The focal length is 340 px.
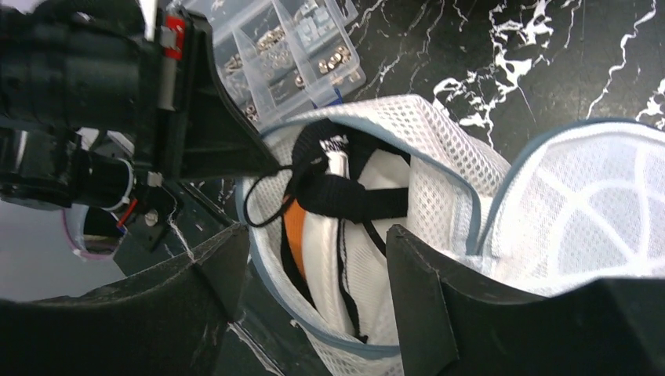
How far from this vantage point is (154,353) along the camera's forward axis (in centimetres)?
6.9

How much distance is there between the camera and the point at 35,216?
0.51 meters

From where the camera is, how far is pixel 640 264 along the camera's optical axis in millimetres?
182

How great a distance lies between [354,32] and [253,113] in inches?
5.19

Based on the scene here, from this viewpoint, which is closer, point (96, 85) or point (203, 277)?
point (203, 277)

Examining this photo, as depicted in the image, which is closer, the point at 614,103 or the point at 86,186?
the point at 614,103

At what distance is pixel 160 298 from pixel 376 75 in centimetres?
28.4

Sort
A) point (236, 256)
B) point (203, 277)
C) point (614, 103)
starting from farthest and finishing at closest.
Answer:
point (614, 103)
point (236, 256)
point (203, 277)

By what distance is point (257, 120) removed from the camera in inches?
13.90

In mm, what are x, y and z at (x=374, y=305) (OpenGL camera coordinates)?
(23, -65, -193)

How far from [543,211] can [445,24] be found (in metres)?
0.19

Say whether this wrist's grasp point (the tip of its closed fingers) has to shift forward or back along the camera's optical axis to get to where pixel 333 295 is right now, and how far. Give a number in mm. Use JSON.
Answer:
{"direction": "forward", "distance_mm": 37}

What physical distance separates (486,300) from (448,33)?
288mm

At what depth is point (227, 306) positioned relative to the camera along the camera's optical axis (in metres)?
0.12

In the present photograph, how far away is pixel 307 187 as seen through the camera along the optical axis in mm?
194

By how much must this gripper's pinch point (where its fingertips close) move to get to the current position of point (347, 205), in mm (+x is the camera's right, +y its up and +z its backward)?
(15, 10, -39)

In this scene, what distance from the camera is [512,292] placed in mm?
73

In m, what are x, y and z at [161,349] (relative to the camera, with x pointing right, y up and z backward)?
(-0.037, -0.034, -0.072)

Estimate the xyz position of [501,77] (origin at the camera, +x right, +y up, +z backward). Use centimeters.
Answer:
(13.3, 9.0, -26.6)

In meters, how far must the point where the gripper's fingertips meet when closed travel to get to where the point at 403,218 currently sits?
0.07

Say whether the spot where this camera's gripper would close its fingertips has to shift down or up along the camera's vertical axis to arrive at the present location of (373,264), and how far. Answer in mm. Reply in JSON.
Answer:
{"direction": "down", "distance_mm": 24}

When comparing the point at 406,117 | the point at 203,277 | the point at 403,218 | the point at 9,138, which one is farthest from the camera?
the point at 9,138

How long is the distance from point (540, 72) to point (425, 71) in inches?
3.44

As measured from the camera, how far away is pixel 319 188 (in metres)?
0.19

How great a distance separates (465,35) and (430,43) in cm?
2.9

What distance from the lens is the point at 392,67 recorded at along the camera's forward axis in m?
0.31
